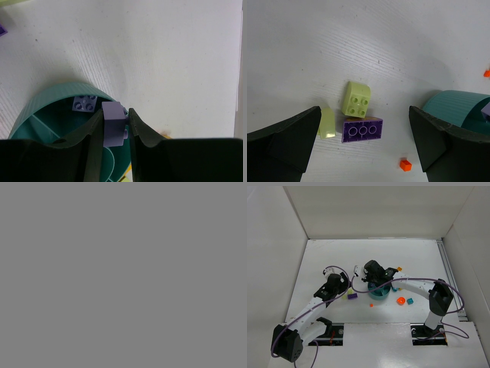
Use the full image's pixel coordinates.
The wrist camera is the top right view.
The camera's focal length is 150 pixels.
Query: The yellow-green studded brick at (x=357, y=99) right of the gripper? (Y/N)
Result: N.
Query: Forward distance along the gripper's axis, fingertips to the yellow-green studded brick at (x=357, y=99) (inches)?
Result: About 1.6 in along the axis.
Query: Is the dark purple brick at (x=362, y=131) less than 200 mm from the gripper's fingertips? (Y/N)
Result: Y.
